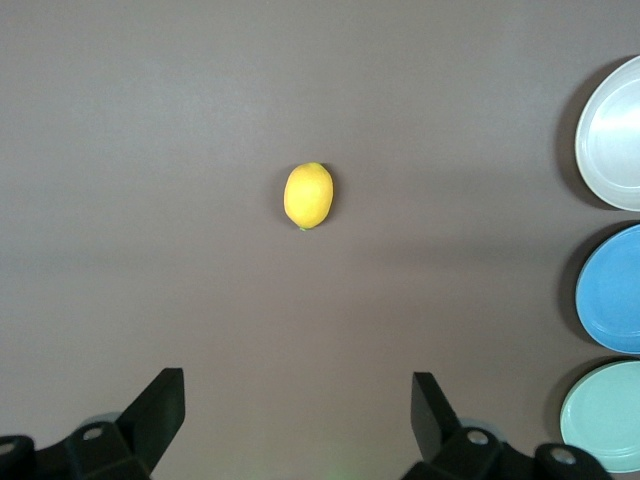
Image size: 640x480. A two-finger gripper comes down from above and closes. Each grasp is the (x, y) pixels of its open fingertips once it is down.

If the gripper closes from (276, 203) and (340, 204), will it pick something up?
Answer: Yes

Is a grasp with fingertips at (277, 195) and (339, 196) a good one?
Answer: Yes

